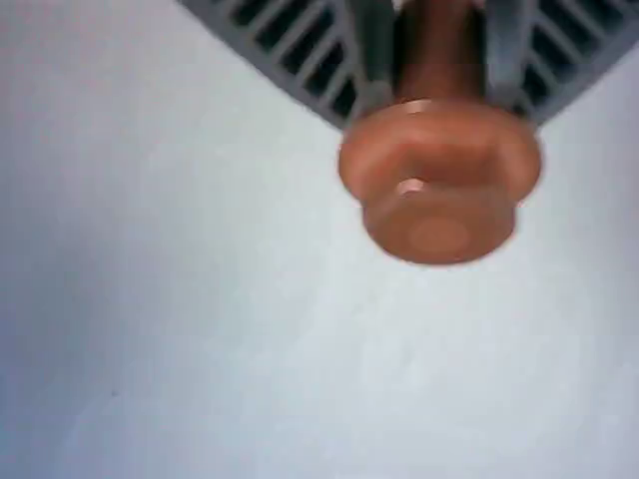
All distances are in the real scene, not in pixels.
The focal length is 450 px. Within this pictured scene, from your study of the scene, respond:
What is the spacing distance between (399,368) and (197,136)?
166 mm

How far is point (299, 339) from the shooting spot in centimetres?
23.9

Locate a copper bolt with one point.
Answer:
[439, 179]

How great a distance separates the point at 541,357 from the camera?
0.236m

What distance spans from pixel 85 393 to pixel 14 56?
0.630ft

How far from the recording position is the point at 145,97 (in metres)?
0.255

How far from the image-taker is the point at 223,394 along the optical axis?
0.773 ft

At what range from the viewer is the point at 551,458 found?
0.756 ft

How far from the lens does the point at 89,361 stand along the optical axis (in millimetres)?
238

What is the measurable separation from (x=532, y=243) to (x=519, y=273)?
0.69 inches

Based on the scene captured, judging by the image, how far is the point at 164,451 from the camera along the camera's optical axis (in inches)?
9.14

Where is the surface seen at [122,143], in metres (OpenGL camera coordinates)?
(-0.103, 0.050, -0.252)

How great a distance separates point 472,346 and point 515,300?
0.109ft

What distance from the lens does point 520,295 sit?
24.0cm

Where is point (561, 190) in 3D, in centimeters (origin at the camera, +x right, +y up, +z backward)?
(13.6, 2.3, -24.6)
